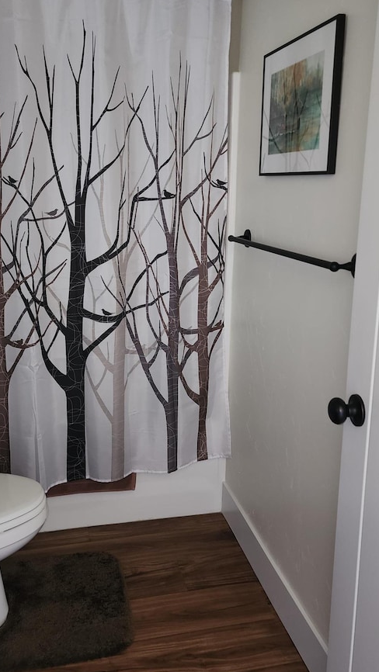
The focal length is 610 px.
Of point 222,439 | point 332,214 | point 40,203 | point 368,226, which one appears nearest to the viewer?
point 368,226

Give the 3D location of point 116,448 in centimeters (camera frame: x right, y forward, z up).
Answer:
(-28, 232, -42)

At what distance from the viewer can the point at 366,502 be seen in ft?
4.08

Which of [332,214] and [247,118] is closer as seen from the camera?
[332,214]

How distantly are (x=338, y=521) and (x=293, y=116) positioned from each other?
1085mm

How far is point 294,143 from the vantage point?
5.58ft

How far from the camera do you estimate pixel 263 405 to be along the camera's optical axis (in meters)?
2.08

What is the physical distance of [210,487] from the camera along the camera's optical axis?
8.52 feet

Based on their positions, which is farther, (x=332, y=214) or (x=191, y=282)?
(x=191, y=282)

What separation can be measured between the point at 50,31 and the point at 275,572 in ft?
6.18

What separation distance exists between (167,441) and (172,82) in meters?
1.31

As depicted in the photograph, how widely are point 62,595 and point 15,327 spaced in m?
0.92

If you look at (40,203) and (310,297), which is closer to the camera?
(310,297)

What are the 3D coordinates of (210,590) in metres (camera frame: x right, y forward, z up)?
(0.07, 2.13, -0.87)

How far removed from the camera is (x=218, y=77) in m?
2.08

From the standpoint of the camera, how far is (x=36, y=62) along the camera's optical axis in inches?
75.5

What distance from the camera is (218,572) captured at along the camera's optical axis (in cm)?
223

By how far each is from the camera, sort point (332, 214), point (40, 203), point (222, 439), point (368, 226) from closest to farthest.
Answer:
point (368, 226) → point (332, 214) → point (40, 203) → point (222, 439)

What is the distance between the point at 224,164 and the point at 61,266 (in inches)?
26.8

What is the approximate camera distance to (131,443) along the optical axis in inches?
92.4

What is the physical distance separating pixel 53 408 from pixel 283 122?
126cm

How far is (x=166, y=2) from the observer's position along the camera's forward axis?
1.99 m

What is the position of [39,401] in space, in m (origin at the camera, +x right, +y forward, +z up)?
(-0.53, 2.20, -0.23)
